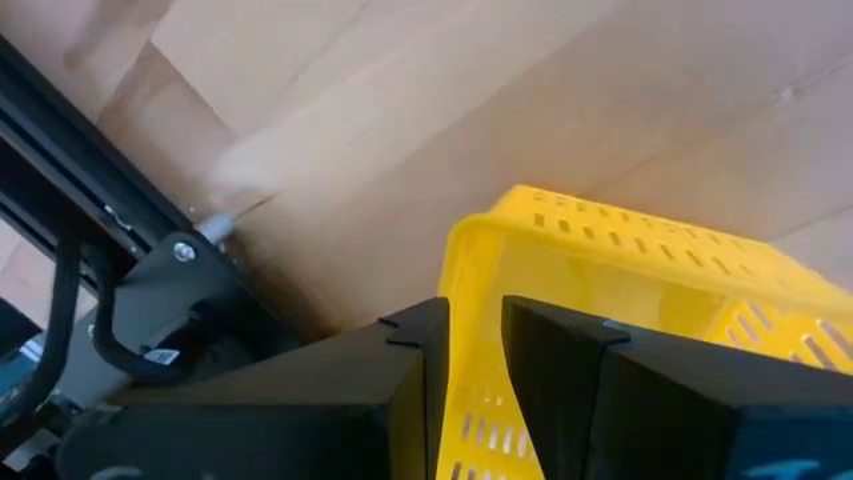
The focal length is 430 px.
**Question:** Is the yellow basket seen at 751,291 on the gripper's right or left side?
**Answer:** Right, as far as I can tell.

